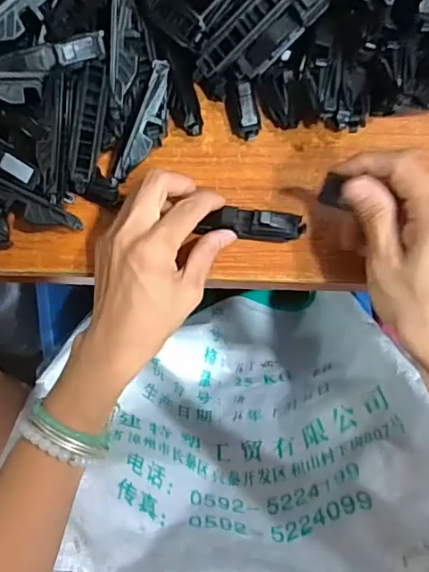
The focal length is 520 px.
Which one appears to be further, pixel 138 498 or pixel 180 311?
pixel 138 498

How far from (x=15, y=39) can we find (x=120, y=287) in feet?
0.567

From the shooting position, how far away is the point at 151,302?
307 millimetres

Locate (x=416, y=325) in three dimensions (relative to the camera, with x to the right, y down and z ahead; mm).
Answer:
(114, 24, 305)

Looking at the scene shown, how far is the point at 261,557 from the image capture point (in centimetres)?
42.6

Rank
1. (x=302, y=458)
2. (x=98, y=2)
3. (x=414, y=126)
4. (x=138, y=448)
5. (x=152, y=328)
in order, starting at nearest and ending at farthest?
(x=152, y=328) < (x=98, y=2) < (x=414, y=126) < (x=138, y=448) < (x=302, y=458)

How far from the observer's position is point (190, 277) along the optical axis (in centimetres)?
32.9

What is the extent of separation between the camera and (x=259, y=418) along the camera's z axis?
65.2 cm

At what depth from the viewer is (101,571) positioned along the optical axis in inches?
14.99

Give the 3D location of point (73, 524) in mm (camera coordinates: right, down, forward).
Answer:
(-117, 199, 402)

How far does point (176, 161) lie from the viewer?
1.240ft

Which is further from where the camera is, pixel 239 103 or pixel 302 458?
pixel 302 458

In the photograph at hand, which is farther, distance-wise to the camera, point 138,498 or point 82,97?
point 138,498

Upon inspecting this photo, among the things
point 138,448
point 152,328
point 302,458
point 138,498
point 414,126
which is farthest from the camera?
point 302,458

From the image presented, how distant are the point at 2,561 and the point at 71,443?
3.24 inches

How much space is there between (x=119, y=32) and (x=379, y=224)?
20.0 cm

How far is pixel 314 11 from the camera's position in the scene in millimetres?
356

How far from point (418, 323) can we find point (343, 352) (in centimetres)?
38.6

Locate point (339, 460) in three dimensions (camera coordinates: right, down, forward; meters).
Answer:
(0.131, 0.184, 0.536)

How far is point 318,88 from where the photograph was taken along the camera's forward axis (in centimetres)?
35.0

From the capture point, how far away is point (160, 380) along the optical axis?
0.657 metres

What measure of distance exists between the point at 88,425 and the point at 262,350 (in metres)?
0.461

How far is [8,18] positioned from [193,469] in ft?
1.424
